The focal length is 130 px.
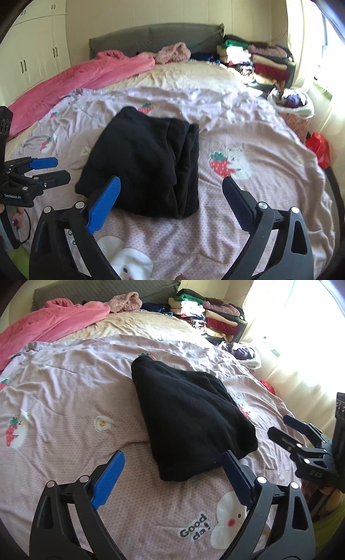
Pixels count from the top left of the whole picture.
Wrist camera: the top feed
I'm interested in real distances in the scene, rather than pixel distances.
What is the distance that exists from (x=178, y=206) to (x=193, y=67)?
4.013ft

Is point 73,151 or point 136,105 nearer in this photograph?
point 73,151

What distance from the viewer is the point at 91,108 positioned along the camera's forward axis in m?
0.44

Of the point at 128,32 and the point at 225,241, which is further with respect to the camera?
the point at 128,32

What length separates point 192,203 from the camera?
173mm

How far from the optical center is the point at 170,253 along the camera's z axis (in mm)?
132

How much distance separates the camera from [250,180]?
0.689ft

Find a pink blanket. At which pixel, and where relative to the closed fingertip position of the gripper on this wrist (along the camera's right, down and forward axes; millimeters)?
(82,75), offset (-636, -506, 566)

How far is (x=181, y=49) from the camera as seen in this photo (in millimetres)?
1320

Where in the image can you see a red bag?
(319, 146)

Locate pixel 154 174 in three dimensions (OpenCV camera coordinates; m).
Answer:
(-0.022, 0.045, 0.174)

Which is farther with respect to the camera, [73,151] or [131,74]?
[131,74]

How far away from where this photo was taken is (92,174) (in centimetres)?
17.3

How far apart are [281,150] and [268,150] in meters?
0.05

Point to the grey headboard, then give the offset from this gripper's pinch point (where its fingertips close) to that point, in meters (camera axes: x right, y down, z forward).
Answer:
[151,36], offset (-0.293, -1.563, 1.336)

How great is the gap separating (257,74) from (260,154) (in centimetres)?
140.6

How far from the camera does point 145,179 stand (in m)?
0.17

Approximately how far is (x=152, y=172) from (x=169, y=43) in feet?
6.39

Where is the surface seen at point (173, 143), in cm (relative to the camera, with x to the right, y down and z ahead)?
(0.4, 0.3, 22.8)

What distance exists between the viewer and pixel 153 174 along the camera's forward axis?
175 millimetres
